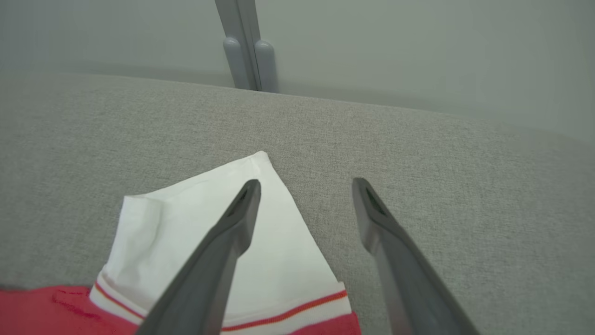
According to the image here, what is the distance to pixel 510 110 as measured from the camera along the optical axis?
0.496 m

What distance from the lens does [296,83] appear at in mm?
544

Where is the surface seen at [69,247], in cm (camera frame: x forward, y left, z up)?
(15.7, 16.3, -5.7)

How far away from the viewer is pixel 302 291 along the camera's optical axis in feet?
0.499

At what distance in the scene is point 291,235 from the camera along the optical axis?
16.8cm

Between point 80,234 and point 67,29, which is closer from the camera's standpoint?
point 80,234

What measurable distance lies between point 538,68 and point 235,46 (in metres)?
0.582

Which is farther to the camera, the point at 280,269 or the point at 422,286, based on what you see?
the point at 280,269

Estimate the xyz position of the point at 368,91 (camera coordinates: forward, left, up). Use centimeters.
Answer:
(52.9, -16.4, 17.3)

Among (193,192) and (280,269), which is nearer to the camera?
(280,269)

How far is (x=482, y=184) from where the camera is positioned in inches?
7.83

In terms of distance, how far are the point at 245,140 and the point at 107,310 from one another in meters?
0.151

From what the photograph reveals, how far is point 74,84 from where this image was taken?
0.240m

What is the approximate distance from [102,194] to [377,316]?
0.220 metres

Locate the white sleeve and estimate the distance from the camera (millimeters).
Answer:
(186, 224), 167 millimeters

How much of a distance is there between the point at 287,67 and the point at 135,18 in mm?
330

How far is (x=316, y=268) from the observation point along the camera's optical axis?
159 mm

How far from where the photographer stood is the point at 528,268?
167 mm
